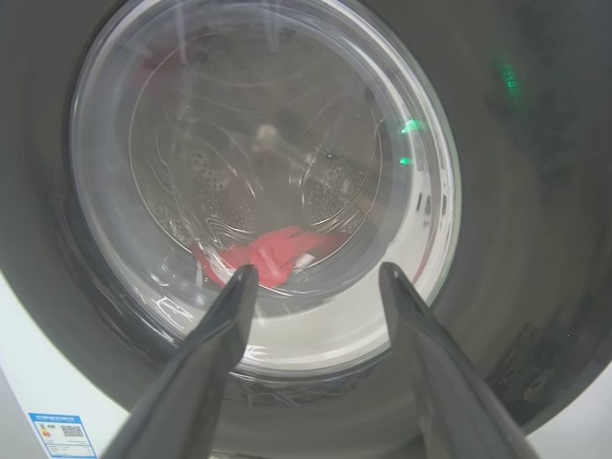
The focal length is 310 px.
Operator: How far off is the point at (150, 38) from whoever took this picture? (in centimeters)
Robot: 25.0 cm
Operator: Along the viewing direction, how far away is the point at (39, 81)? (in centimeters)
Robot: 23.3 cm
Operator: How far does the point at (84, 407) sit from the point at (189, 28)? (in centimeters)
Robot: 46.2 cm
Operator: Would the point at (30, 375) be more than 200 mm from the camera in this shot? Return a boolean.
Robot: True
